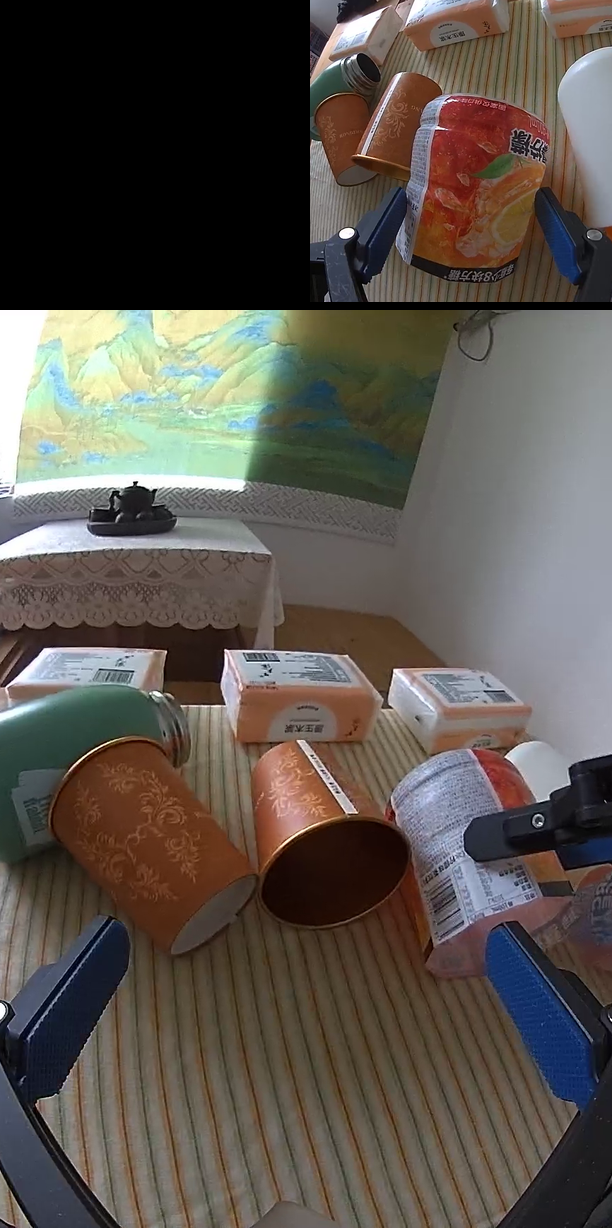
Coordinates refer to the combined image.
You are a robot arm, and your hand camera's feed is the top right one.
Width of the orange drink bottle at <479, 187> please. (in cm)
Approximately 6.8 centimetres.
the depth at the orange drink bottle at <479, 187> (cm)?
Approximately 10.0 centimetres.
